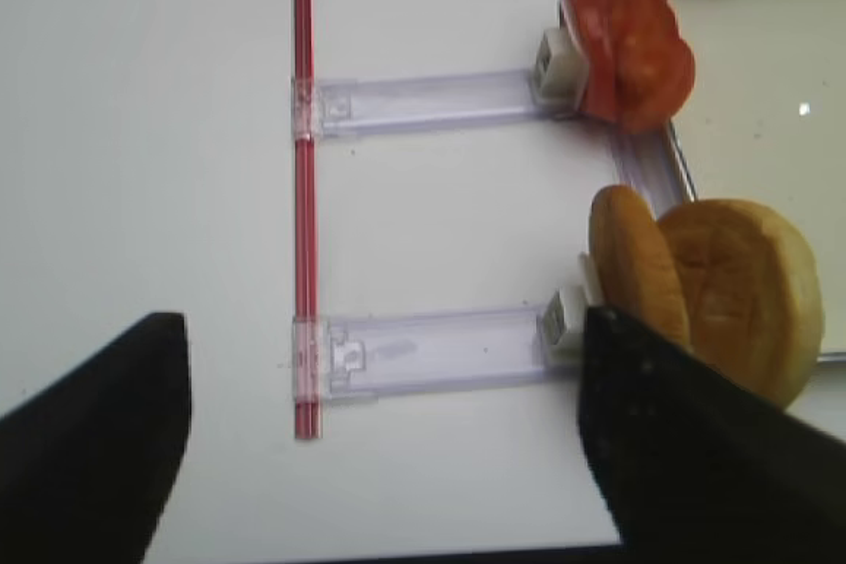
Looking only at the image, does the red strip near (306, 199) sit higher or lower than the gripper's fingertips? The red strip near (306, 199) is higher in the image.
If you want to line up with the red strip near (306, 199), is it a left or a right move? That's left.
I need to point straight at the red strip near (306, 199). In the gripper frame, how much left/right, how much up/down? Move the gripper 37 millimetres to the left and 67 millimetres down.
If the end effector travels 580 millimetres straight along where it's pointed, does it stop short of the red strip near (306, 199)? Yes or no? no
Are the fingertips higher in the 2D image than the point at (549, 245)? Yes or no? No.
